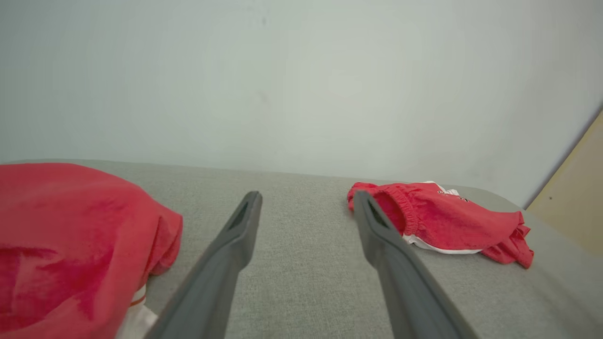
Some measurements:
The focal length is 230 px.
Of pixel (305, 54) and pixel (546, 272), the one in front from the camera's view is pixel (546, 272).
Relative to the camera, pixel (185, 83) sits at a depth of 0.49 m.
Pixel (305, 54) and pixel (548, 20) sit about 0.76 m from each other.
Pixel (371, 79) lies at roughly 0.60 m from the camera.
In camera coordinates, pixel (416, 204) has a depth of 0.27 m.
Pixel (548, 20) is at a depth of 0.63 m.
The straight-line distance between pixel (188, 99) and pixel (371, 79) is 0.45 m.
